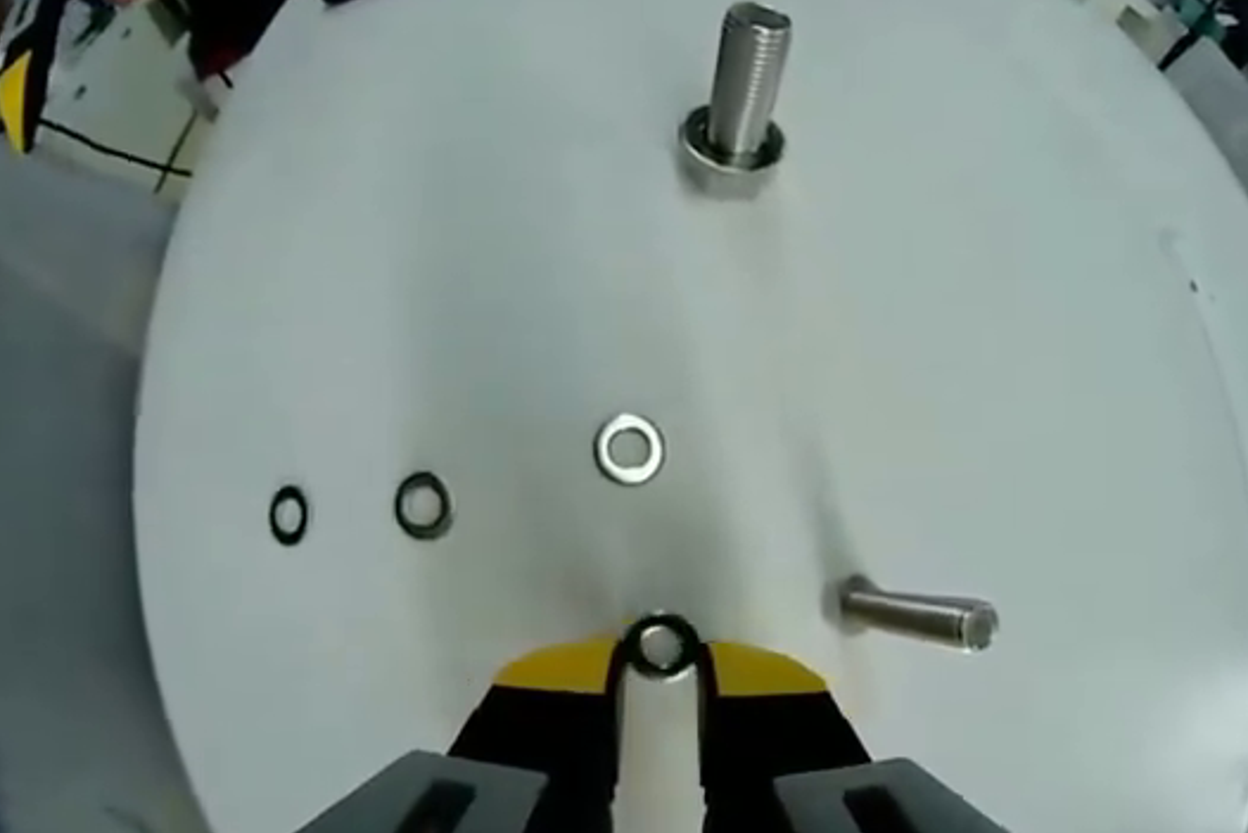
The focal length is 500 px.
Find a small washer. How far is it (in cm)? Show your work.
Position in the image: (639, 473)
Edge pixels: (629, 414), (629, 485)
Size in pixels = 485 - 414 = 71 px
Real size ≈ 1.9 cm
Depth = focal length * real size / size in pixels = 500 * 1.9 / 71 = 13.4 cm
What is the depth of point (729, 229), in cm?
15.4
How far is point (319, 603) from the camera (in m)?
0.123
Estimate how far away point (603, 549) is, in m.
0.128
